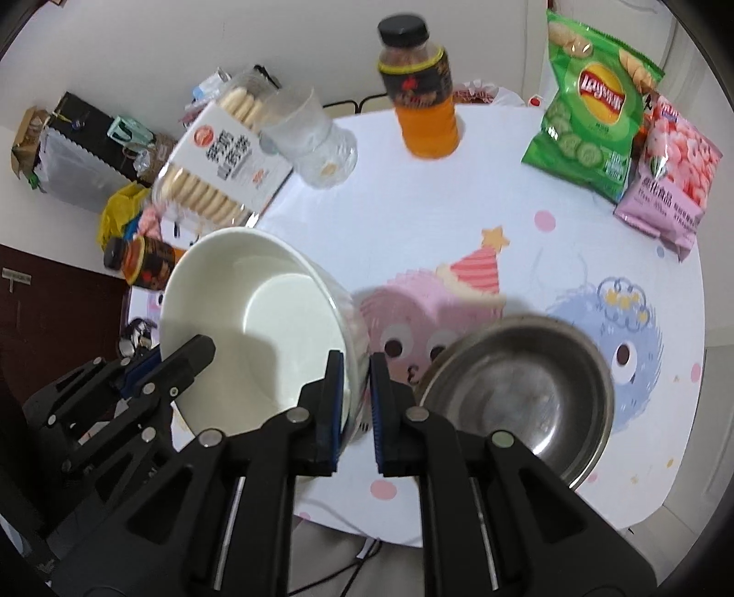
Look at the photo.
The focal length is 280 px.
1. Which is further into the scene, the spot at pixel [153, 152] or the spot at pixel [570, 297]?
The spot at pixel [153, 152]
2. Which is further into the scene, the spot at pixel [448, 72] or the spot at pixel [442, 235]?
The spot at pixel [442, 235]
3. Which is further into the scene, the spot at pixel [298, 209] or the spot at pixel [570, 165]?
The spot at pixel [298, 209]
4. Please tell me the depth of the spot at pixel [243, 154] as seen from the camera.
~30.2 cm
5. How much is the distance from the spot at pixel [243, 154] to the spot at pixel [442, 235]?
~25.4 cm
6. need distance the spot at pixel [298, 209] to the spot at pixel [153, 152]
~126.6 cm
